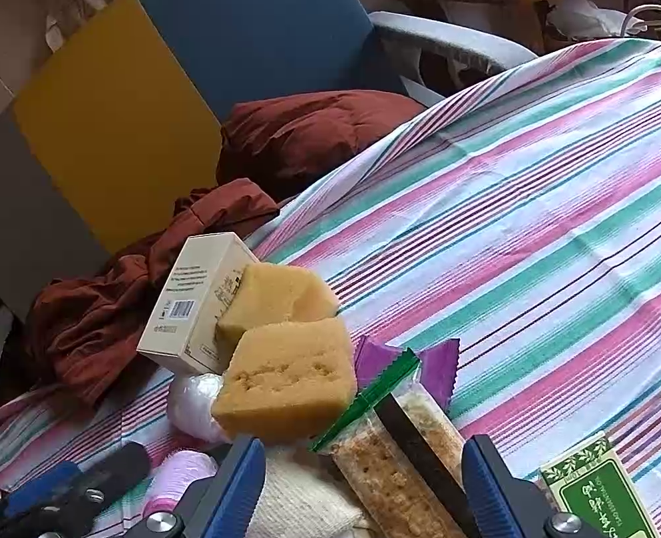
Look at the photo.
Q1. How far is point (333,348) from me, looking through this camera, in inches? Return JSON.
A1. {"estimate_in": 7.8}

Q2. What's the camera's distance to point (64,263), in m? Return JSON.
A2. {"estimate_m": 0.859}

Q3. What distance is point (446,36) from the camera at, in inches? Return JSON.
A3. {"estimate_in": 22.1}

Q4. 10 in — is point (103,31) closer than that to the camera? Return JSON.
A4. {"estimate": false}

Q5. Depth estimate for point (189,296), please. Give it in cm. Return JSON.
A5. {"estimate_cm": 26.7}

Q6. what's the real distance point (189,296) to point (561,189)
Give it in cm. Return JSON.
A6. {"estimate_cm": 26.9}

